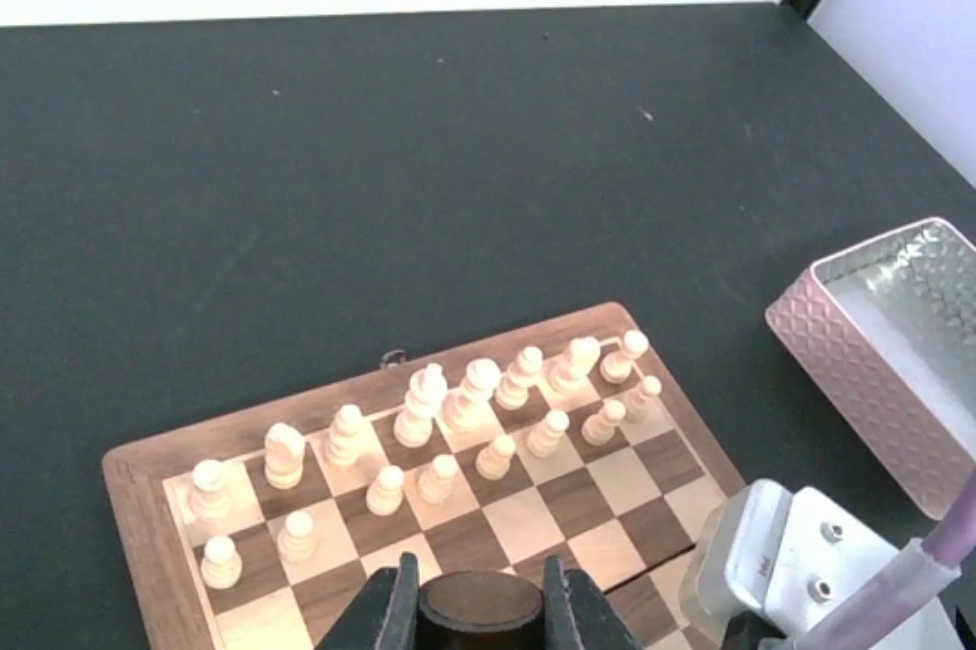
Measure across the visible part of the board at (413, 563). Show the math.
Physical span ≈ 28.9 cm
Edges: (147, 636), (737, 475)
Span in pixels = √((737 − 147)² + (636 − 475)²) = 612 px
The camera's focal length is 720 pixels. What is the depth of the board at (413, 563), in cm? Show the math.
Distance from the camera = focal length × physical span ÷ span in pixels = 720 × 28.9 ÷ 612 = 34.0 cm
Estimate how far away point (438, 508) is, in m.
0.328
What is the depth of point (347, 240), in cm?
43.4
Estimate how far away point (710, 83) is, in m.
0.655
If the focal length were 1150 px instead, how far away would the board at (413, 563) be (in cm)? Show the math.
Distance from the camera = focal length × physical span ÷ span in pixels = 1150 × 28.9 ÷ 612 = 54.3 cm
